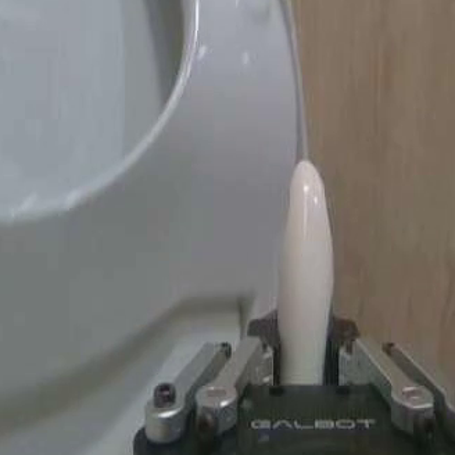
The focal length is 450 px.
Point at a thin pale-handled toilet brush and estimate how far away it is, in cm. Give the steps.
Pixel: (303, 269)
Endpoints: (281, 270), (334, 275)
Size in the image = sqrt((334 - 281)^2 + (275 - 270)^2) = 53 px
Real size ≈ 2.1 cm
Distance = focal length * real size / size in the image = 450 * 2.1 / 53 = 17.8 cm
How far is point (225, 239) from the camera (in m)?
0.282
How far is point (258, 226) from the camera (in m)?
0.300
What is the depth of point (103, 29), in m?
0.308
